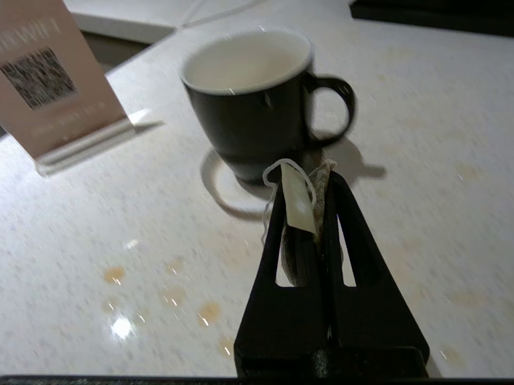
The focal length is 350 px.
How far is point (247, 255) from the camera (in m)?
0.241
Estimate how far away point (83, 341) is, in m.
0.215
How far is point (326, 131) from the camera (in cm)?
31.6
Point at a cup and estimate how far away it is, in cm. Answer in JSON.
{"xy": [255, 102], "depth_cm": 21.2}
